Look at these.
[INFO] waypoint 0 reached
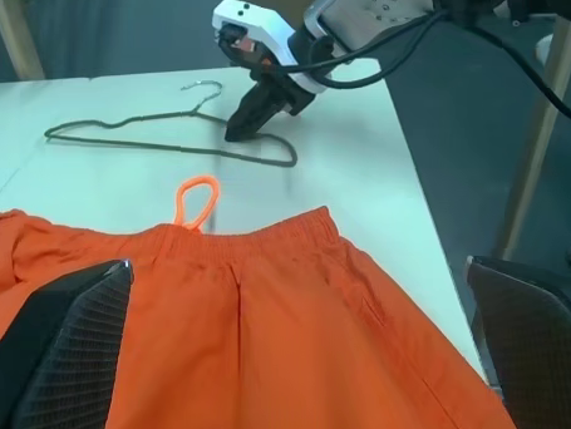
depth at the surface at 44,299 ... 3 in
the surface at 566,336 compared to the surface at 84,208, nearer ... the surface at 566,336
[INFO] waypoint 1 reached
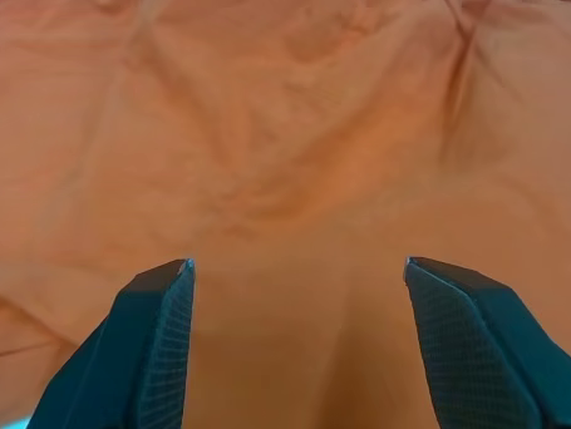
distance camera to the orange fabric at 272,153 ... 8 in
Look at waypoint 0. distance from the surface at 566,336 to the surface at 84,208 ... 16 in
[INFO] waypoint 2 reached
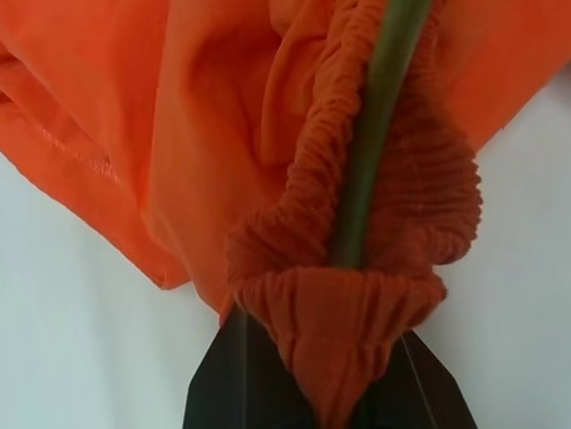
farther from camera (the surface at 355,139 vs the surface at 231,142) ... the surface at 231,142
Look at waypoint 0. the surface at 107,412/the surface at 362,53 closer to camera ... the surface at 107,412
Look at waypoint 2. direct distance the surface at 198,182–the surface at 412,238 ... 2 in
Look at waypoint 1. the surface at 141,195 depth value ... 7 in
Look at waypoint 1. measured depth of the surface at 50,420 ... 2 in
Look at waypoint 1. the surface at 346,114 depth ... 8 in
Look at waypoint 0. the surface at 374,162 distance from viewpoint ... 18 in
